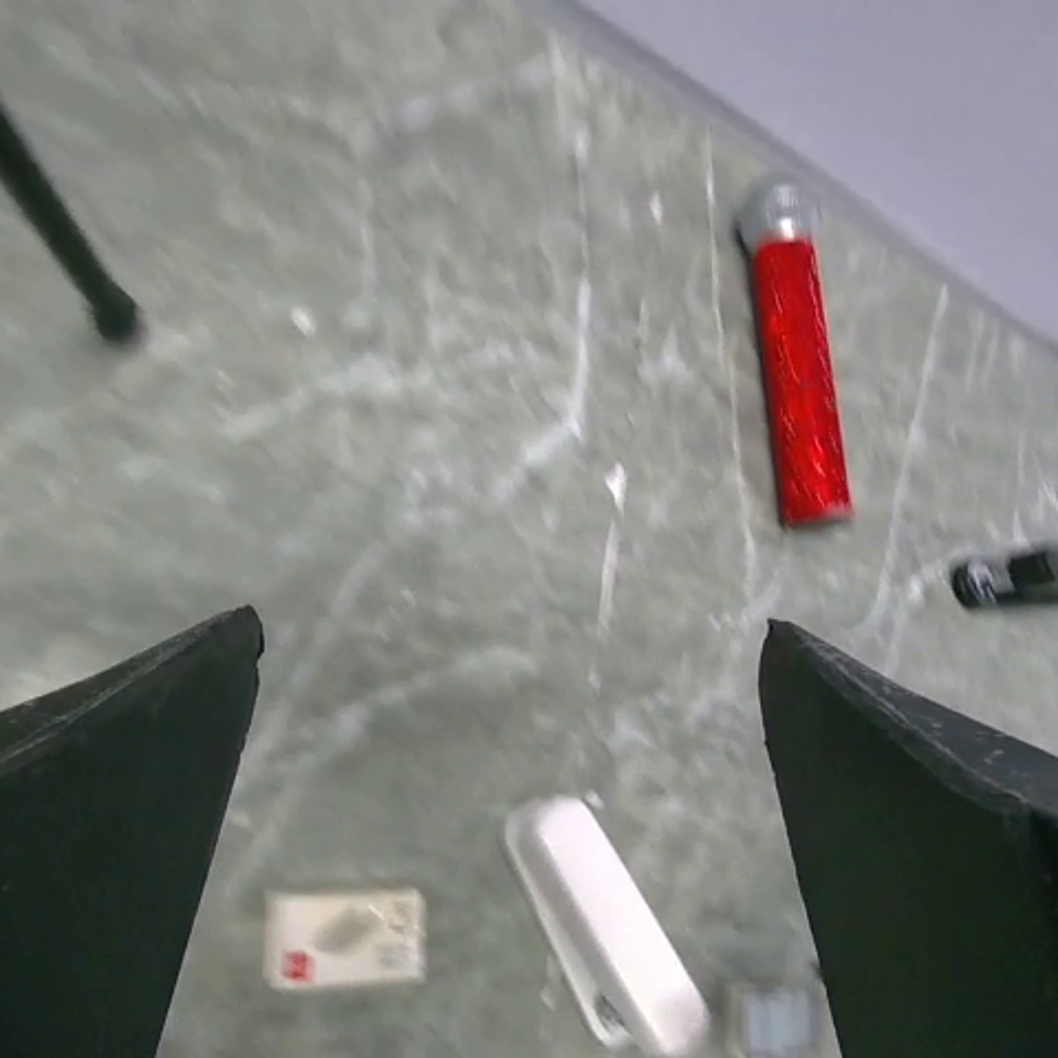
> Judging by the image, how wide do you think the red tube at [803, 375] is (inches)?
1.6
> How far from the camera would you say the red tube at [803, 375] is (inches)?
20.3
